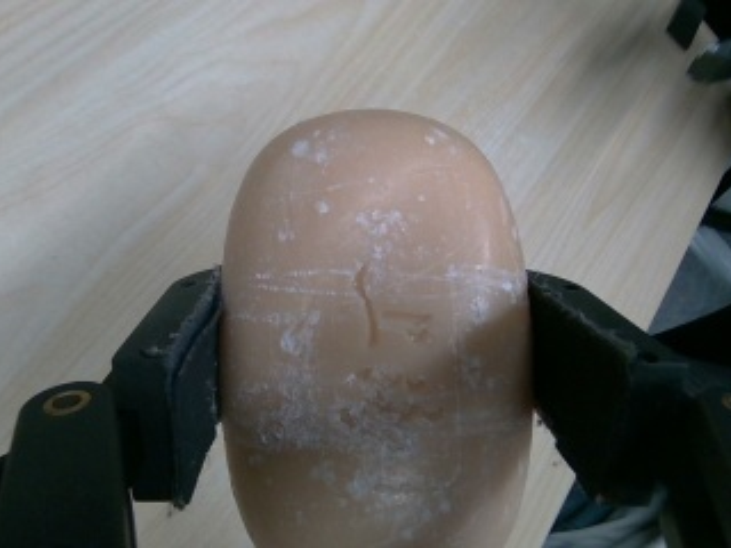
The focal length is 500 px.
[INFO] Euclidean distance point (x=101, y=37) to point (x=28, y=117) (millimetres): 44
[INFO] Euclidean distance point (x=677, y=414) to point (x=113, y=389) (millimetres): 79
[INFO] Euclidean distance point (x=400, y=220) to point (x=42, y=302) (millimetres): 147
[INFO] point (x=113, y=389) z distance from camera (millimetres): 67
